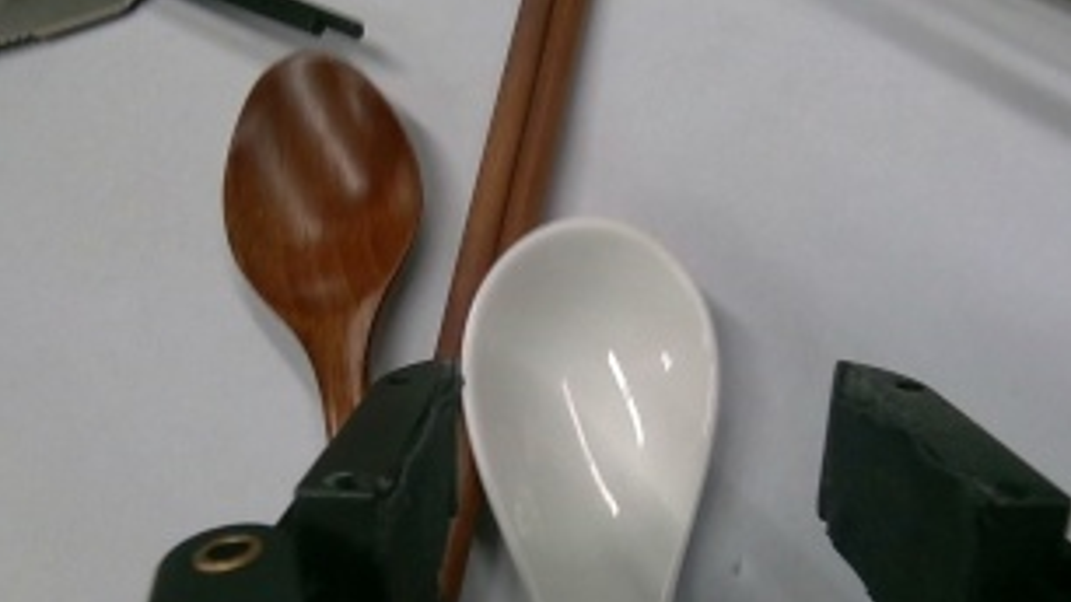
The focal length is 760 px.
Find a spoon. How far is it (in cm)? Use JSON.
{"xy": [589, 337], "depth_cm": 12.8}
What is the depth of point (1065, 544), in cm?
6.9
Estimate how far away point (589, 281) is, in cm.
12.4
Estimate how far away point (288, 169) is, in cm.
15.4
